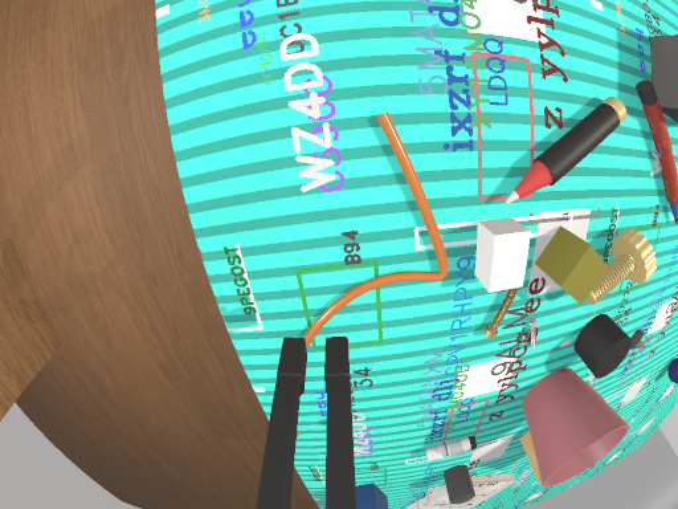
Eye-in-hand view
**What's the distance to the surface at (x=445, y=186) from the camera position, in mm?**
Approximately 141 mm

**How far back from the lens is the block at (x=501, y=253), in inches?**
Approximately 5.3 in

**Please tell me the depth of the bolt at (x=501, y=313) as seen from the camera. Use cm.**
Approximately 16.7 cm

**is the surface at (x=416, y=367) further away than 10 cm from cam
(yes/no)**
Yes

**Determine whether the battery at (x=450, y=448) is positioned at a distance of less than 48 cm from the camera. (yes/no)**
Yes

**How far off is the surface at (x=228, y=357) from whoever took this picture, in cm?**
Approximately 120.0 cm

